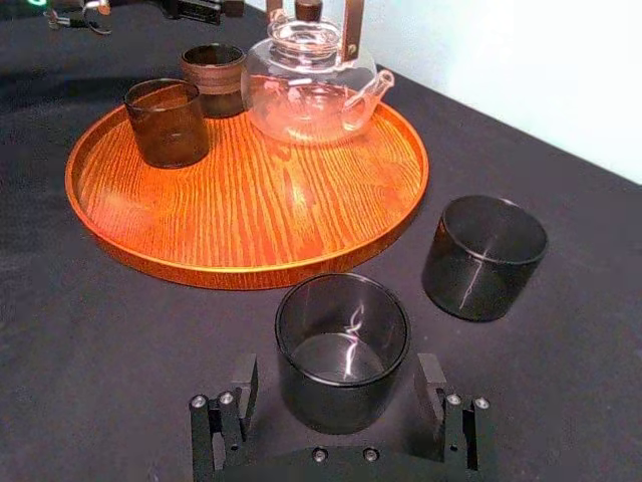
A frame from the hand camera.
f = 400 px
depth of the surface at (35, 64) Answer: ~53.8 centimetres
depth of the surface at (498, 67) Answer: ~46.2 centimetres
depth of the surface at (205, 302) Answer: ~26.5 centimetres
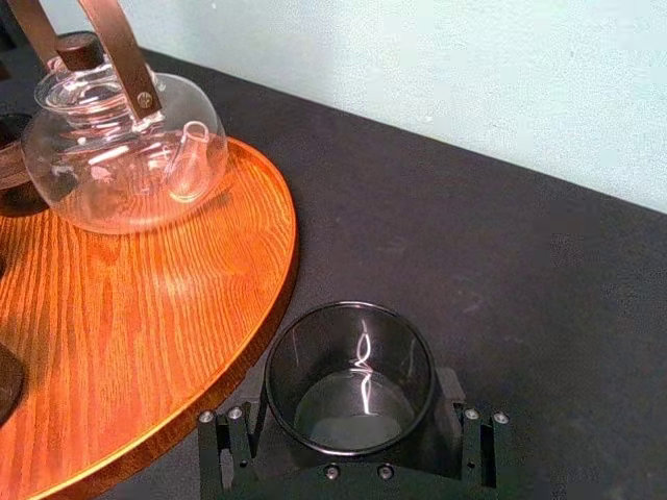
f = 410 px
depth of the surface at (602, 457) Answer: ~17.9 centimetres
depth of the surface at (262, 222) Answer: ~30.4 centimetres
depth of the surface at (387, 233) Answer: ~29.0 centimetres
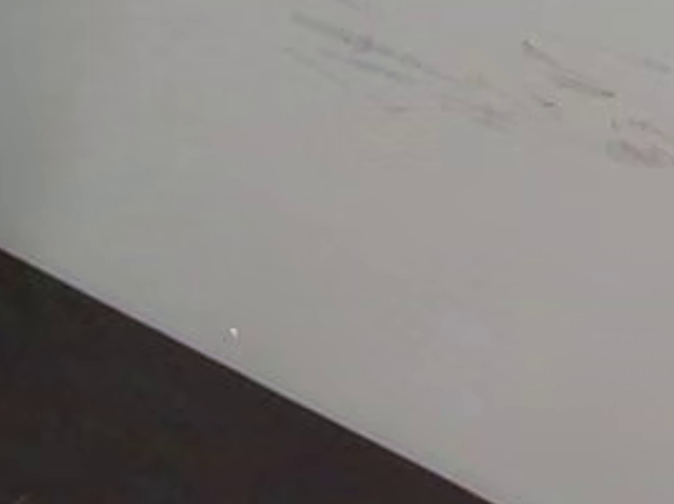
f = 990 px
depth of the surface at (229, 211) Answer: ~46.9 centimetres
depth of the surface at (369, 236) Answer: ~43.9 centimetres
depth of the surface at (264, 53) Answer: ~44.5 centimetres
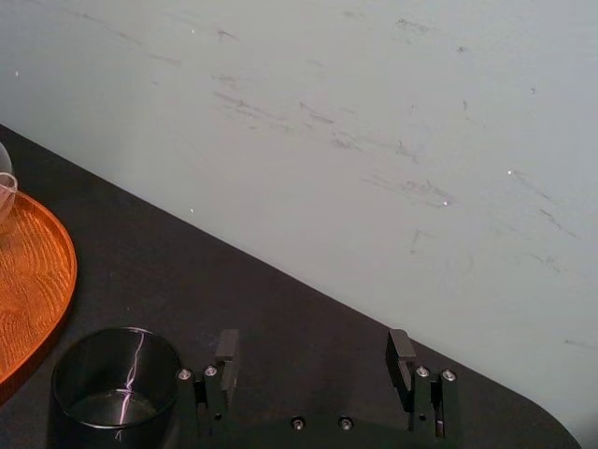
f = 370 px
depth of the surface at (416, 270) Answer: ~40.8 centimetres
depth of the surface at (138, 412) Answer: ~24.0 centimetres
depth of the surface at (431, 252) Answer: ~39.6 centimetres
